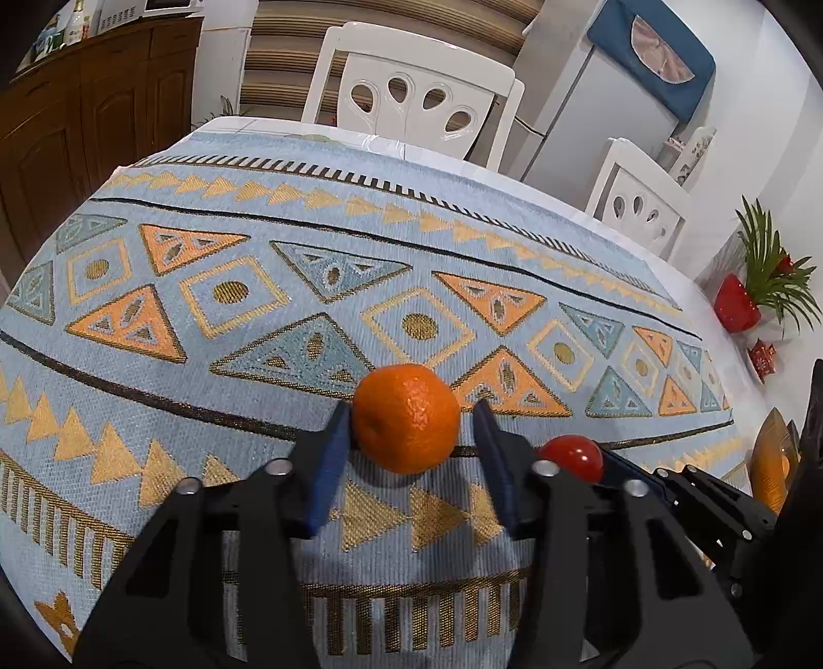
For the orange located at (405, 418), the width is 3.8cm.
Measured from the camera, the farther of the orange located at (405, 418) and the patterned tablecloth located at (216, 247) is the patterned tablecloth.
